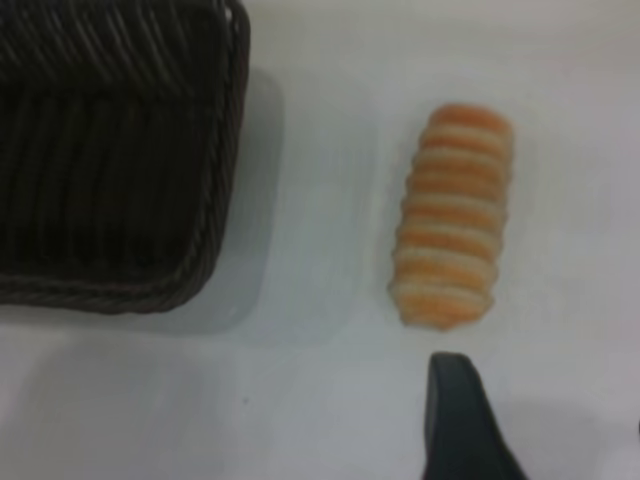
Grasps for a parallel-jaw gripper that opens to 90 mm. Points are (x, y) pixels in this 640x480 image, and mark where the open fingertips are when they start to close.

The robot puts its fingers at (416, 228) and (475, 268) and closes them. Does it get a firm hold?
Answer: No

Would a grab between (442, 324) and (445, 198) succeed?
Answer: No

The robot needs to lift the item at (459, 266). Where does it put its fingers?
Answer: [[384, 209], [521, 232]]

